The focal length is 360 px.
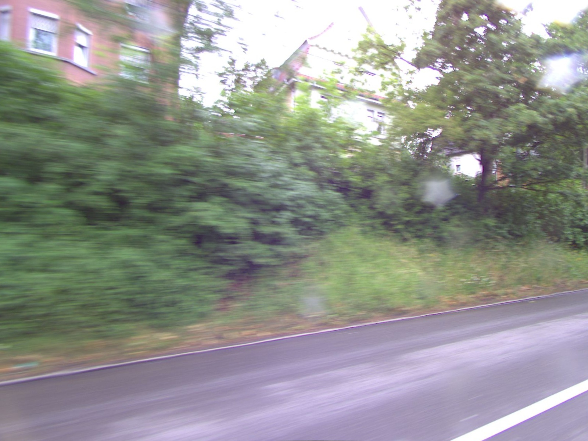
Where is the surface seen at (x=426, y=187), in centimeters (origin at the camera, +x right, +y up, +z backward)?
(372, 88, -987)

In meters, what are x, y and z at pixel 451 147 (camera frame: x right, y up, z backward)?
(4.36, 1.94, -9.73)

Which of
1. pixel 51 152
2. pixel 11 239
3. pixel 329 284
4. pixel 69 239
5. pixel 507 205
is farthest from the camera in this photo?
pixel 507 205

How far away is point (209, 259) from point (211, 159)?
1899 millimetres

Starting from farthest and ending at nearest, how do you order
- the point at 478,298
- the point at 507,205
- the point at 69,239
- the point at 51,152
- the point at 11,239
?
the point at 507,205 → the point at 478,298 → the point at 51,152 → the point at 69,239 → the point at 11,239

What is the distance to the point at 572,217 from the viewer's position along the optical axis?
43.8 feet

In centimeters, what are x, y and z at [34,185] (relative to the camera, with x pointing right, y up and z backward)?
(-395, 51, -585)

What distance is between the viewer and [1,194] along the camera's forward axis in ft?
17.8

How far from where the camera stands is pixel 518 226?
11.9 meters

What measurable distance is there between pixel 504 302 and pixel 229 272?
6.30 meters

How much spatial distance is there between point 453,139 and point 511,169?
179cm

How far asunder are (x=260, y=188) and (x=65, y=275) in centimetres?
355

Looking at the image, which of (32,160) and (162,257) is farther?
(32,160)

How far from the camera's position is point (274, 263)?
7.08 metres

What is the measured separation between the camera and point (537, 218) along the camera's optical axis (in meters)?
13.3

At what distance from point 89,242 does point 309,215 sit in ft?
15.3

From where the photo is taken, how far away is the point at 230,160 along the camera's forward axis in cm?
675

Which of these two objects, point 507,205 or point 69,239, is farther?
point 507,205

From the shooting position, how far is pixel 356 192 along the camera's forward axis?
10.8 meters

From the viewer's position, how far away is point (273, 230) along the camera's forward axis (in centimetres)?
709

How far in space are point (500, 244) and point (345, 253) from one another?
617 cm

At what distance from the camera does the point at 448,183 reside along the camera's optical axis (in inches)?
510

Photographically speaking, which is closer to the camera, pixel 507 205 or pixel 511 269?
pixel 511 269
